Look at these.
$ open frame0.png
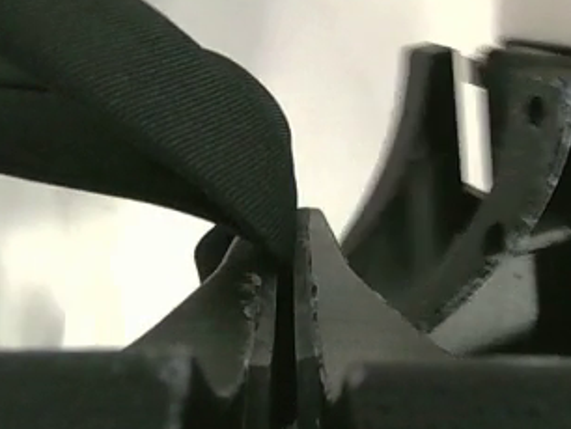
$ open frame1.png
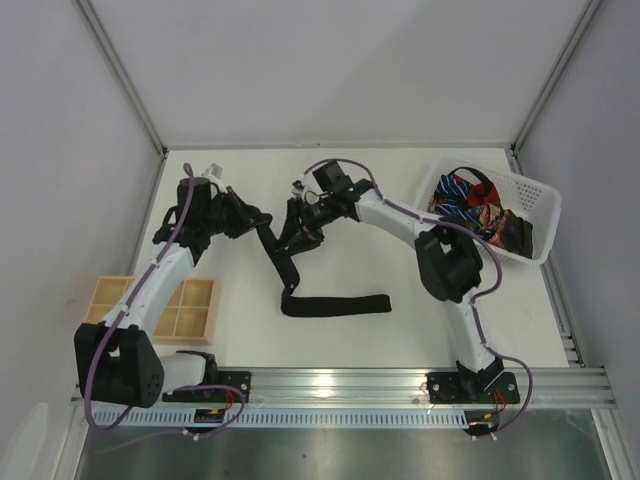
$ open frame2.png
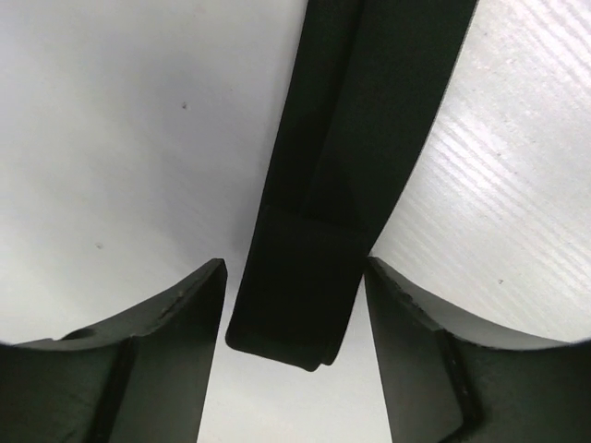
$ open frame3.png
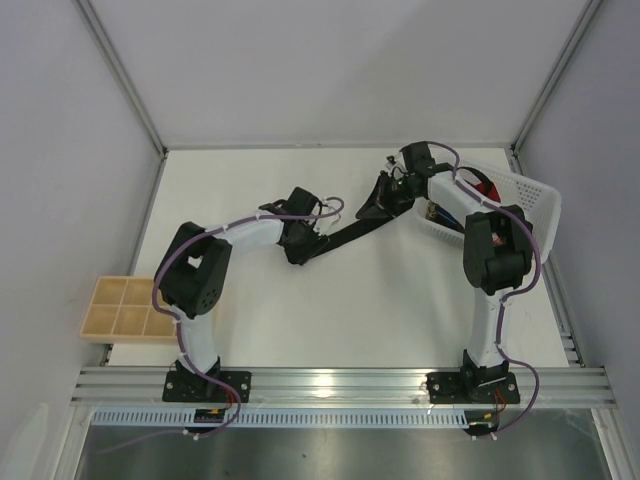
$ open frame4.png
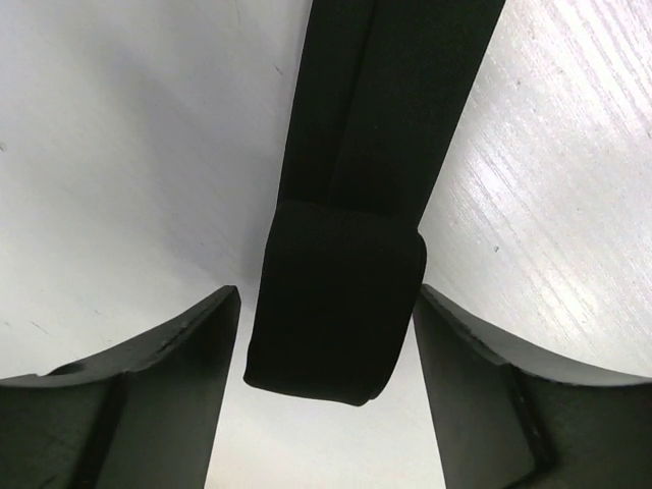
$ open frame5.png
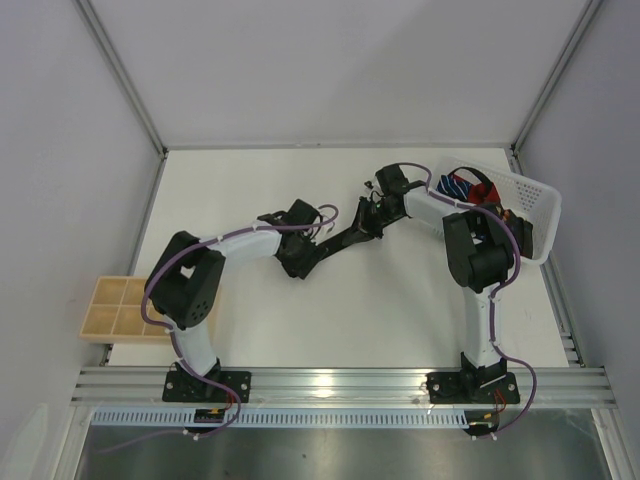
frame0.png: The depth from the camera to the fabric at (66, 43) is 0.104 m.
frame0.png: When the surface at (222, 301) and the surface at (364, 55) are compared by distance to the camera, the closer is the surface at (222, 301).
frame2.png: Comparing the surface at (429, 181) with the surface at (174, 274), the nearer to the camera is the surface at (429, 181).
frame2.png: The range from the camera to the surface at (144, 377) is 0.073 m.
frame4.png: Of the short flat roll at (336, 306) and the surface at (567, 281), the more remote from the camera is the surface at (567, 281).
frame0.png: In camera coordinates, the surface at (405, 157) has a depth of 0.229 m.
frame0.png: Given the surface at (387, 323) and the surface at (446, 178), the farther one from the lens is the surface at (446, 178).
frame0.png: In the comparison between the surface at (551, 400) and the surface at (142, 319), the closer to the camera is the surface at (551, 400).
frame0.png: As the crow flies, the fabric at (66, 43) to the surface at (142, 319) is 0.261 m.
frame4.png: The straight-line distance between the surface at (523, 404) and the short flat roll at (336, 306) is 0.055 m.
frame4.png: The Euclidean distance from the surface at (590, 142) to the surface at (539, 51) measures 0.032 m.
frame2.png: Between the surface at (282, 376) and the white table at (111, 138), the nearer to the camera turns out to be the white table at (111, 138).
